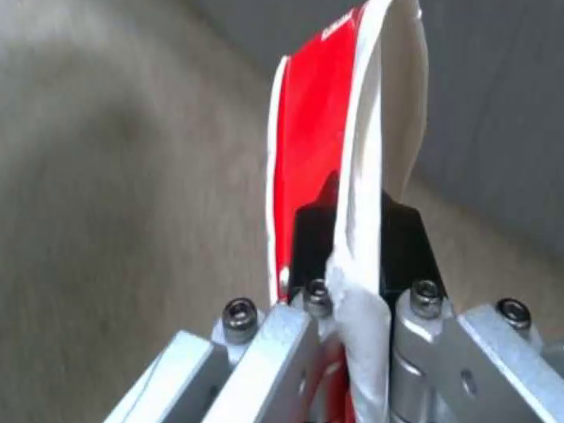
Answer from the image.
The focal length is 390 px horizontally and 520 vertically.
Prompt: Which would the camera see as farther away: the point at 325,203 or the point at 410,289?
Response: the point at 325,203

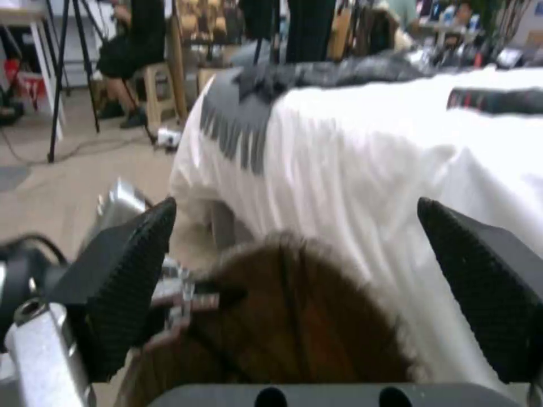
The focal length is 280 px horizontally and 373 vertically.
Prompt: Which would the camera see as farther away: the point at 13,296 or the point at 68,199?
Response: the point at 68,199

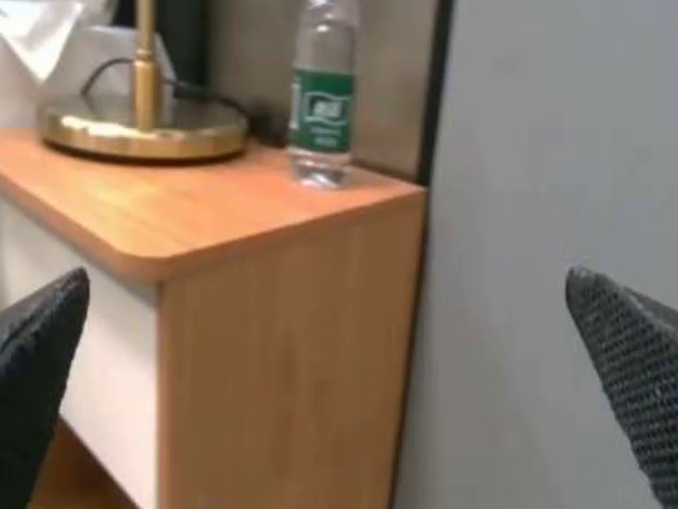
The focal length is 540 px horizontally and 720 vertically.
Prompt: Which would the camera see as farther away: the point at 446,176 or the point at 644,225?
Response: the point at 446,176

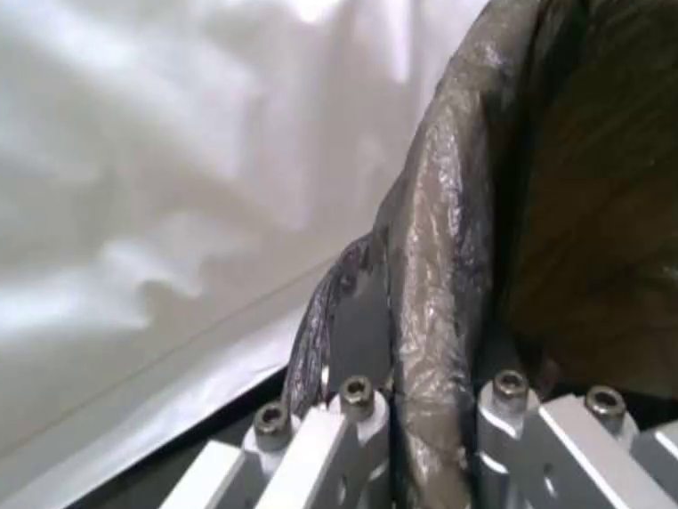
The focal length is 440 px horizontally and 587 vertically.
Prompt: Which would the camera see as farther away: the point at 668,98 or the folded bag at pixel 641,216?
Response: the folded bag at pixel 641,216

